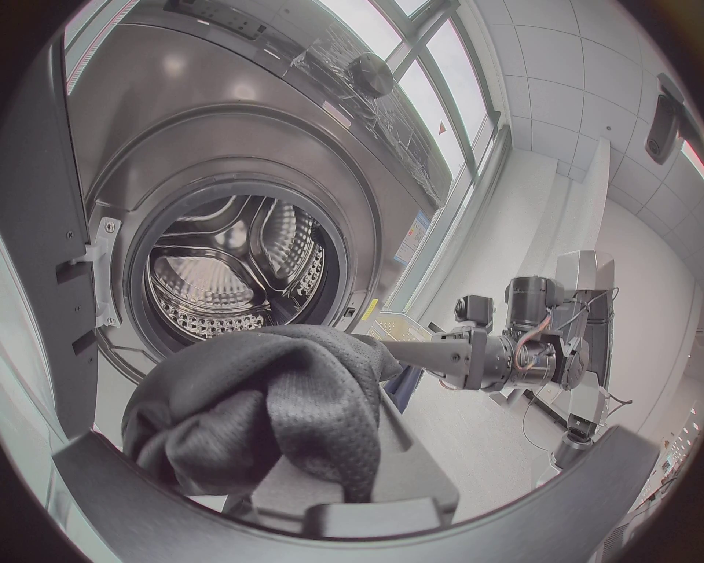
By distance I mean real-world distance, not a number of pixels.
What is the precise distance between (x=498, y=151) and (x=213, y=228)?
9.197ft

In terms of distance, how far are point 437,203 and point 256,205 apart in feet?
1.404

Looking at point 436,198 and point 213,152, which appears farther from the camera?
point 436,198

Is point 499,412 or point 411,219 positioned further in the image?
point 499,412

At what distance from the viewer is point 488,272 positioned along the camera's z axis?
1888 mm

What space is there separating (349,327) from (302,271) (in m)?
0.300

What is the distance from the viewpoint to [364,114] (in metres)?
0.187

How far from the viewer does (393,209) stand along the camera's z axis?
1.009ft

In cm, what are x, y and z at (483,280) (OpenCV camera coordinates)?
(151.7, -0.2, 191.6)

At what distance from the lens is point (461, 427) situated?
2.763ft

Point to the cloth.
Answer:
(257, 396)

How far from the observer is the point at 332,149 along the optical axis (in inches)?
8.01

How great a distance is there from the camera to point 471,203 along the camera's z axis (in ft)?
6.062

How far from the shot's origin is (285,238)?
0.546 metres

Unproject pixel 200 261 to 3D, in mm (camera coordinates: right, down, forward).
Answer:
(-386, -51, 407)

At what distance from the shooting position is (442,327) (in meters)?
2.151

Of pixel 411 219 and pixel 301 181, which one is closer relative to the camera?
pixel 301 181

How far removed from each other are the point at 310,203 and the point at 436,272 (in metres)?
2.061
